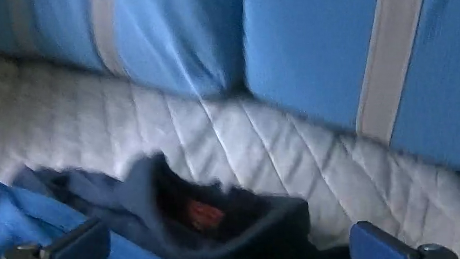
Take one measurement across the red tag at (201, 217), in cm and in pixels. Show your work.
Actual span ≈ 3.5 cm
Opposite edges: (186, 212), (219, 223)
Apparent span = sqrt((219 - 186)^2 + (223 - 212)^2) = 35 px
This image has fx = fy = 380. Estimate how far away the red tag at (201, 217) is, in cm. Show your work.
Depth = focal length * actual span / apparent span = 380 * 3.5 / 35 = 38.0 cm
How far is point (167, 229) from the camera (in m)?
0.35
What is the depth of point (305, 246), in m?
0.34
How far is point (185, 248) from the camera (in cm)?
33.6
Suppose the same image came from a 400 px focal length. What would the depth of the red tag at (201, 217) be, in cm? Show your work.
Depth = focal length * actual span / apparent span = 400 * 3.5 / 35 = 40.0 cm
